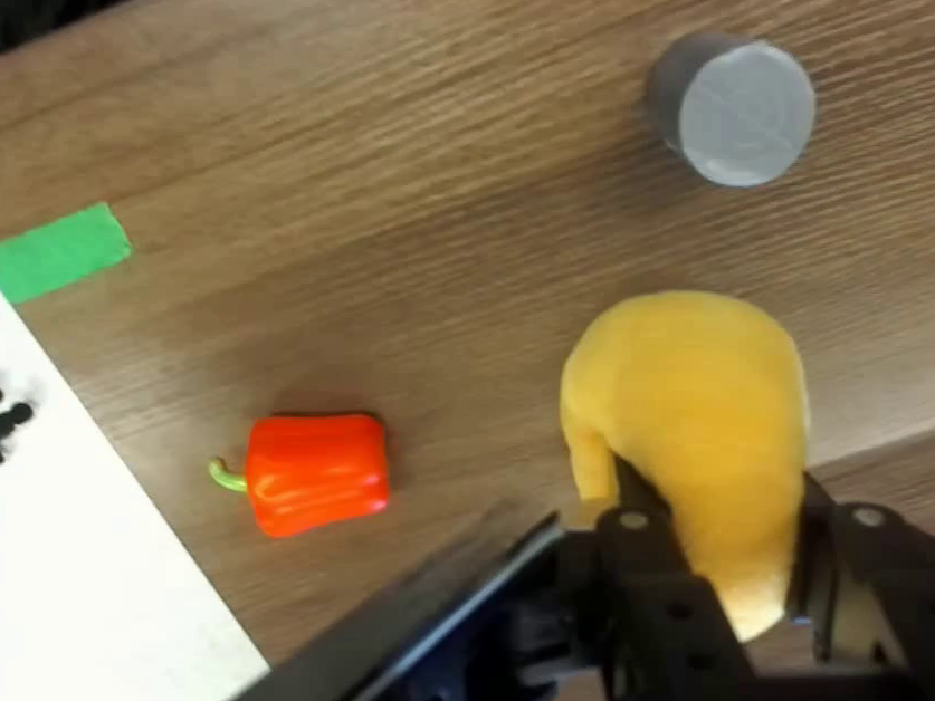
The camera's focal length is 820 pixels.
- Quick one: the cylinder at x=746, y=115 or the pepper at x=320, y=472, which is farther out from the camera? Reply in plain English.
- Looking at the pepper at x=320, y=472 and the cylinder at x=746, y=115, the one further back is the pepper.
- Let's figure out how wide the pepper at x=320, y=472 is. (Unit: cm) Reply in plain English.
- A grasp on the pepper at x=320, y=472 requires a jaw opening of about 5.2 cm.
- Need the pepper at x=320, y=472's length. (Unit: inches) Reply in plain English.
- In the real world, the longest dimension of the pepper at x=320, y=472 is about 3.0 in.
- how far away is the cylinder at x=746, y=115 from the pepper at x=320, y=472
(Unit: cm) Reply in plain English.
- The distance of the pepper at x=320, y=472 from the cylinder at x=746, y=115 is about 22.4 cm.
